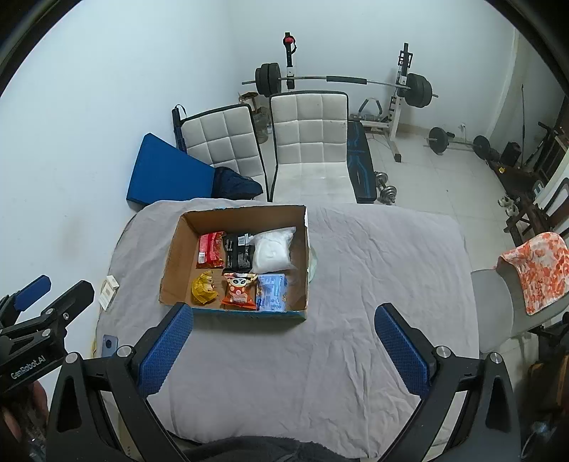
3D distance between the point at (x=264, y=138) and the point at (x=205, y=63) - 3.5 feet
closer one (the point at (x=135, y=95), the point at (x=261, y=102)) - the point at (x=135, y=95)
depth excess of the point at (x=389, y=160) over the point at (x=109, y=330) - 4.1 feet
3D dist the point at (x=389, y=160) to the point at (x=135, y=95) - 6.4 feet
the point at (x=264, y=138) observed depth - 6.5 feet
Euclidean distance the point at (x=109, y=330) to the point at (x=420, y=114) - 9.5 feet
the point at (x=205, y=63) depth (from camera) - 3.2 feet
